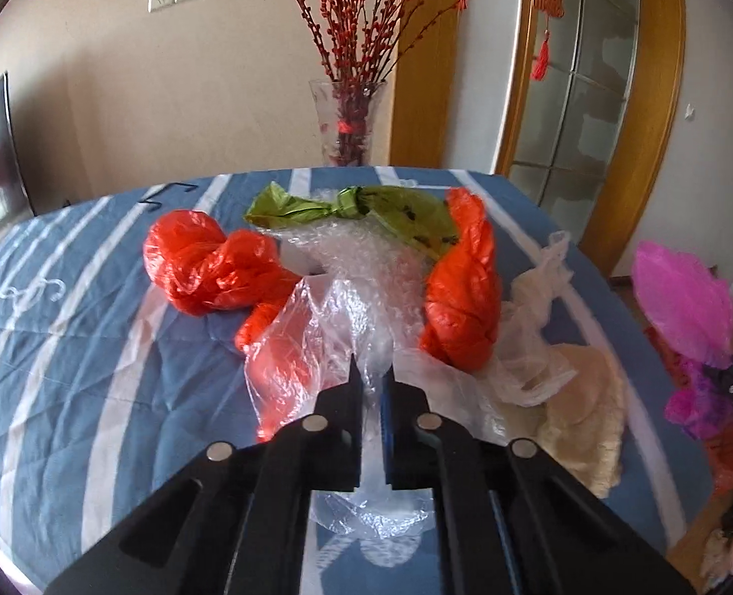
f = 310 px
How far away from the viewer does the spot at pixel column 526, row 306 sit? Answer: approximately 22.0 cm
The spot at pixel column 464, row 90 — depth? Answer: approximately 69.7 cm
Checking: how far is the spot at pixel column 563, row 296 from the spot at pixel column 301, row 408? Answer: approximately 27.0 cm
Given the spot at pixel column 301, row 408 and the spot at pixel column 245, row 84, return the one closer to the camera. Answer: the spot at pixel column 301, row 408
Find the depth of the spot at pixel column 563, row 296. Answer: approximately 26.4 cm
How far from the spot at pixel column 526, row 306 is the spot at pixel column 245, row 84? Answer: approximately 82.3 cm
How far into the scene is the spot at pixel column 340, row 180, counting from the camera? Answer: approximately 42.1 cm
